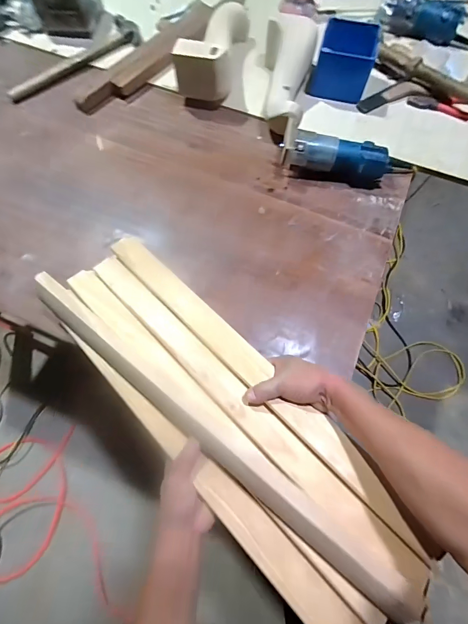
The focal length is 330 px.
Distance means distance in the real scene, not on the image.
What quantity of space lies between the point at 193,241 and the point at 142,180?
0.636 ft

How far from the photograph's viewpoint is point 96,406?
1.34 meters

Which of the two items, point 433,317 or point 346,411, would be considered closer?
point 346,411

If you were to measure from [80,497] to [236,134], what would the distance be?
1.34 m

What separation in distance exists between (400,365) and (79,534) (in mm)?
1400

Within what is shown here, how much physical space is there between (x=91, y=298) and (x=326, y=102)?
2.402ft

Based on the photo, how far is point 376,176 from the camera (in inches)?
27.43

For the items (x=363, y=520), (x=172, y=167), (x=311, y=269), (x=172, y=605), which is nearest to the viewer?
(x=172, y=605)

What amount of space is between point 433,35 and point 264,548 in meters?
1.21

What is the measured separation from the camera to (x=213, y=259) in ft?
2.22

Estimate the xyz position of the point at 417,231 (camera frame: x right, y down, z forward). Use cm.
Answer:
(88.6, -39.1, 160.5)

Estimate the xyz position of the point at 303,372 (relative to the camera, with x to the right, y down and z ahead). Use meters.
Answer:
(0.100, 0.087, 0.476)

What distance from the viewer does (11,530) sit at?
1200 millimetres

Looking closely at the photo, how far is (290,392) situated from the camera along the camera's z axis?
0.47 meters

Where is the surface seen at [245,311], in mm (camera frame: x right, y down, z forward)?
(22, 0, 635)

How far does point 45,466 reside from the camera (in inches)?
50.48

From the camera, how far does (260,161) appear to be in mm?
758

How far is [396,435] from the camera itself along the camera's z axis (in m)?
0.38

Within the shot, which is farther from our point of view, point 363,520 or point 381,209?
point 381,209

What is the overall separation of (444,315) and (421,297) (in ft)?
0.41

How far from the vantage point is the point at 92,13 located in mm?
902

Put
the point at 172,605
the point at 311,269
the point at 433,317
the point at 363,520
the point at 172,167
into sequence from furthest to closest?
1. the point at 433,317
2. the point at 172,167
3. the point at 311,269
4. the point at 363,520
5. the point at 172,605
